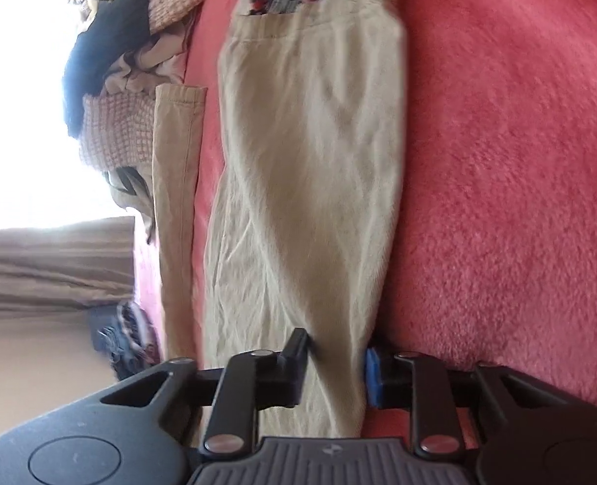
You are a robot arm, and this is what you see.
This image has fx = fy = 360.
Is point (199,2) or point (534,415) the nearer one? Point (534,415)
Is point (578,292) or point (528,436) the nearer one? Point (528,436)
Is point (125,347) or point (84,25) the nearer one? Point (125,347)
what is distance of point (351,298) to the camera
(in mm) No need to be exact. 129 millimetres
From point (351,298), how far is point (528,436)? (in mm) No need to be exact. 84 millimetres
